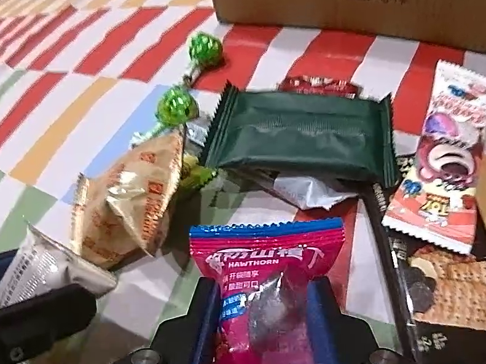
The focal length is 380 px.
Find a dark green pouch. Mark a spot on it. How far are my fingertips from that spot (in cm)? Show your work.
Where the fingertips would meet: at (266, 290), depth ≈ 12.9 cm
Dark green pouch: at (273, 130), depth ≈ 18.1 cm
Forward = object depth - fingertip depth = 18.1 - 12.9 = 5.2 cm
Right of the fingertips ≈ 0.4 cm
Down from the fingertips ≈ -6.3 cm
Distance = √(forward² + right² + down²) = √(5.2² + 0.4² + (-6.3)²) = 8.2 cm
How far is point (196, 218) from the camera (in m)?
0.192
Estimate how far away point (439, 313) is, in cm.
13.1
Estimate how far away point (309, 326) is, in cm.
10.2
